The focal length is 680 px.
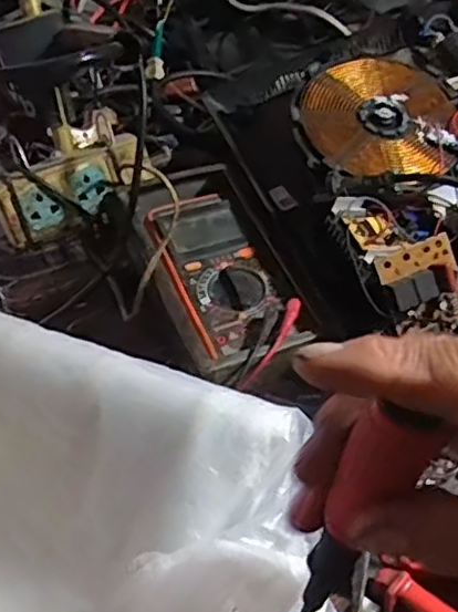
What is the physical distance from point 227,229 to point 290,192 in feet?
0.250

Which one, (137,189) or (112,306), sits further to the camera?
(112,306)

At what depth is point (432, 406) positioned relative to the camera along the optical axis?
17.8 cm

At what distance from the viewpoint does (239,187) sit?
0.601 meters

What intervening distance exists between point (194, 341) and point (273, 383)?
70mm

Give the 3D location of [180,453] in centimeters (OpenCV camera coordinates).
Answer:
(-2.3, 7.0, 33.0)

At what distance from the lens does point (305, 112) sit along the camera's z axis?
1.924 ft

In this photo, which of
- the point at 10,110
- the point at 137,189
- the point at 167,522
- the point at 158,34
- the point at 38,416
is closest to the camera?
the point at 167,522

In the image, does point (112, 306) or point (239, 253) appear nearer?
point (239, 253)

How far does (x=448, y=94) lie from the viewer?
2.122ft

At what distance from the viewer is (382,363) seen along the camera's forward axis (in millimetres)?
175

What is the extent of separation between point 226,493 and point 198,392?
51 millimetres

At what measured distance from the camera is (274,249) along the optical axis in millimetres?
552

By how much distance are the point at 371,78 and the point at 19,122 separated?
0.327 m

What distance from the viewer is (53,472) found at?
1.176ft

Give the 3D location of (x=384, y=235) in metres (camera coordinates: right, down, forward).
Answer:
(0.116, -0.053, 0.500)

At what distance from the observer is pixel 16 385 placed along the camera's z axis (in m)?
0.379

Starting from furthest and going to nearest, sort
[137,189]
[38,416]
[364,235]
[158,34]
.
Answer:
1. [158,34]
2. [137,189]
3. [364,235]
4. [38,416]

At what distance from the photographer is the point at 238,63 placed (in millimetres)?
927

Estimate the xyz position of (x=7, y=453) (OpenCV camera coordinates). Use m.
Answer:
(-0.118, 0.078, 0.373)

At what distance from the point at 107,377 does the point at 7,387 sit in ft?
0.209

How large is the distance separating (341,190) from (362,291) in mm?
92

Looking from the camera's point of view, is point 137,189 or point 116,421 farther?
point 137,189
